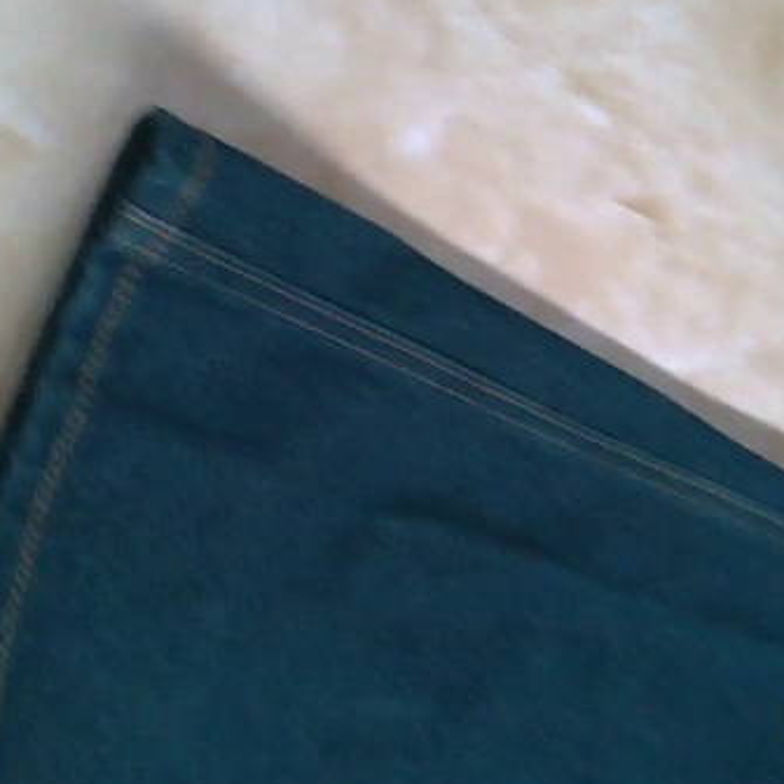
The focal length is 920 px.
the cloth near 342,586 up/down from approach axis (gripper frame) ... Down 115 mm.
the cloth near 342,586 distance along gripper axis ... 145 mm.
